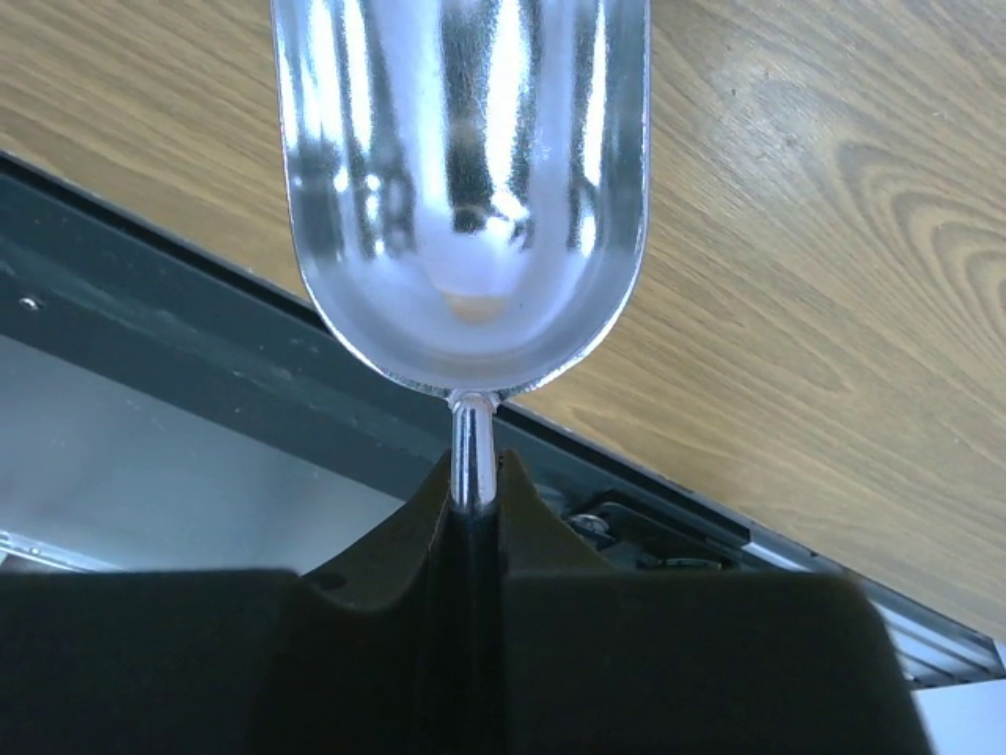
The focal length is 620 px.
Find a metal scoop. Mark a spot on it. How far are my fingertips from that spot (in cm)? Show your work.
Where the fingertips would meet: pixel (481, 462), depth ≈ 14.9 cm
Metal scoop: pixel (466, 137), depth ≈ 9.4 cm
Ahead = object depth − fingertip depth = 9.4 − 14.9 = -5.5 cm
Right of the fingertips ≈ 0.0 cm
Down from the fingertips ≈ -5.7 cm
Straight-line distance = √(ahead² + right² + down²) = √((-5.5)² + 0.0² + (-5.7)²) = 7.9 cm
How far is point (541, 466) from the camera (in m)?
0.368
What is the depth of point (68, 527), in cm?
55.9
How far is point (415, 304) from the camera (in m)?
0.104
